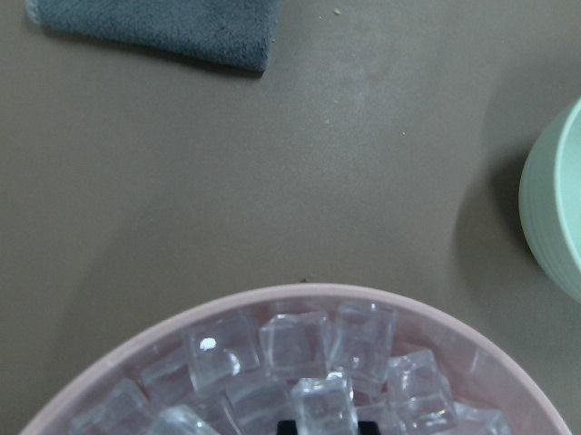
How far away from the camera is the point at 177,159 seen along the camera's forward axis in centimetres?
22.4

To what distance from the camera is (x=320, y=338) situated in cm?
17.6

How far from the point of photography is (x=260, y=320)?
18.1 cm

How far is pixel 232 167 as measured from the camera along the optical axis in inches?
9.00

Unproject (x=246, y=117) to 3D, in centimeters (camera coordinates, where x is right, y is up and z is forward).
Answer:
(-2.5, 5.5, 23.3)

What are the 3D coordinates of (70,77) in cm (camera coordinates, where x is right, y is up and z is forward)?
(-11.6, 7.3, 21.9)

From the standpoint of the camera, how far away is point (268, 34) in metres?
0.23

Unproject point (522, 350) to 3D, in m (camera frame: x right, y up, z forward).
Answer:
(0.135, -0.079, 0.245)

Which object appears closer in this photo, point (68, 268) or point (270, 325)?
point (270, 325)

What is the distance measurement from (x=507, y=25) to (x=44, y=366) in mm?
334

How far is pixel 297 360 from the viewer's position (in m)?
0.17

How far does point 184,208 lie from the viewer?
221 mm

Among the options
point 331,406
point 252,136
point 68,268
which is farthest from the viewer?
point 252,136

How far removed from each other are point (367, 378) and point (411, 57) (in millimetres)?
190

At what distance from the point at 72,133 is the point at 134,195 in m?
0.04

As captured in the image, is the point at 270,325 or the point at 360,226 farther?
the point at 360,226

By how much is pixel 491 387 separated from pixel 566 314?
0.08 metres

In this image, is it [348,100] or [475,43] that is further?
[475,43]

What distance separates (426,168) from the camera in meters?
0.25

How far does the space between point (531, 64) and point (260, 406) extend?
0.872 feet

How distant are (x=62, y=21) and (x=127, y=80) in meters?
0.04

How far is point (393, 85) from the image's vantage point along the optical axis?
25.3 centimetres

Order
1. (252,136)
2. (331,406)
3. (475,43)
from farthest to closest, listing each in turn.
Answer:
(475,43) > (252,136) > (331,406)
